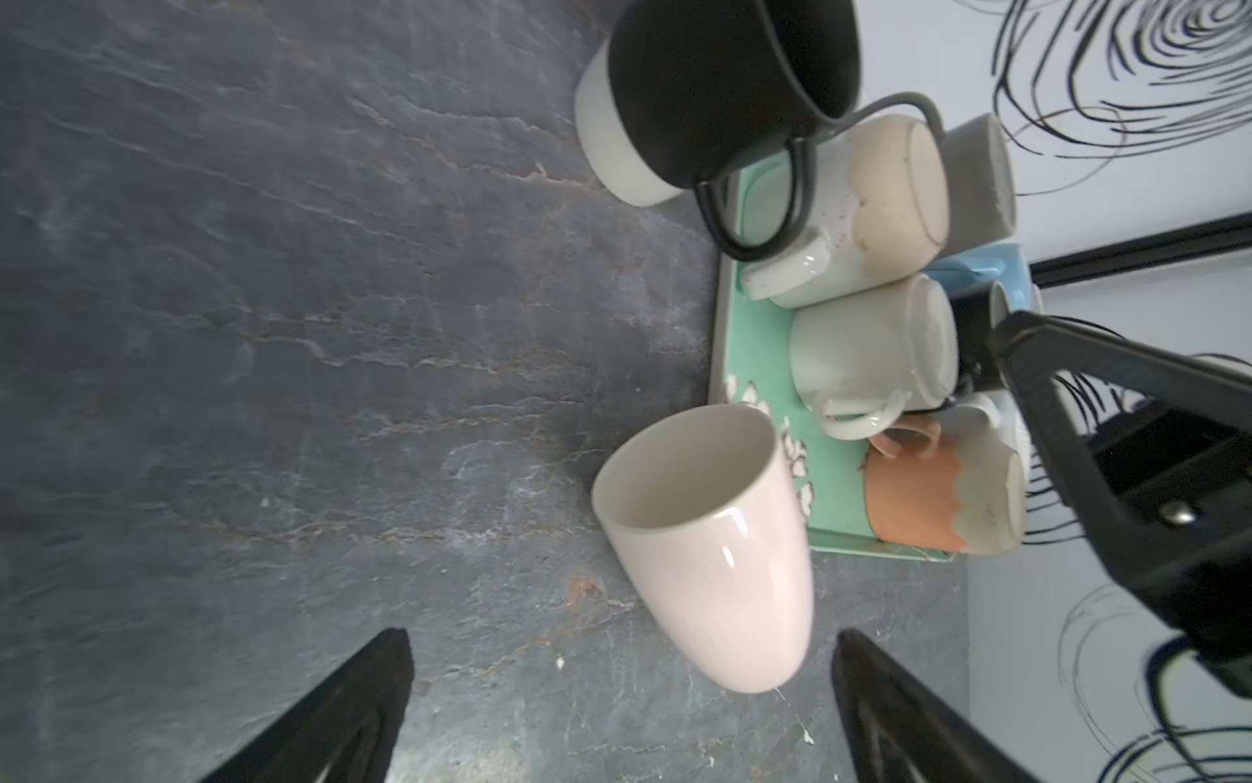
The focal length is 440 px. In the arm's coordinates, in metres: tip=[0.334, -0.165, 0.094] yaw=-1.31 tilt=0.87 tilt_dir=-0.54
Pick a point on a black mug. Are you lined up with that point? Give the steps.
Black mug: pixel (715, 83)
Spot straight below the gripper: (459, 563)
Error right in the picture ≈ 0.052 m
Error up in the picture ≈ 0.155 m
Picture right, in the arm's axes = (cos(yaw), sin(yaw)) = (cos(-1.31), sin(-1.31)) = (0.258, -0.966)
Picture up, in the arm's axes = (-sin(yaw), cos(yaw)) = (0.966, 0.258)
Move = error right · picture right + error up · picture up = 0.052 · (0.258, -0.966) + 0.155 · (0.966, 0.258) = (0.163, -0.010) m
New position = tip + move = (0.334, -0.165) + (0.163, -0.010) = (0.497, -0.175) m
Distance to move = √(0.163² + (-0.010)²) = 0.163 m
Lined up (within 0.02 m)? 0.163 ≥ 0.02, so no
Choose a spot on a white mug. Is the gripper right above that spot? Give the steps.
White mug: pixel (876, 232)
Spot straight below the gripper: (459, 563)
Error right in the picture ≈ 0.192 m
Error up in the picture ≈ 0.148 m
Picture right, in the arm's axes = (cos(yaw), sin(yaw)) = (cos(-1.31), sin(-1.31)) = (0.258, -0.966)
Picture up, in the arm's axes = (-sin(yaw), cos(yaw)) = (0.966, 0.258)
Move = error right · picture right + error up · picture up = 0.192 · (0.258, -0.966) + 0.148 · (0.966, 0.258) = (0.193, -0.147) m
New position = tip + move = (0.334, -0.165) + (0.193, -0.147) = (0.527, -0.312) m
Distance to move = √(0.193² + (-0.147)²) = 0.243 m
Lined up (within 0.02 m)? 0.243 ≥ 0.02, so no
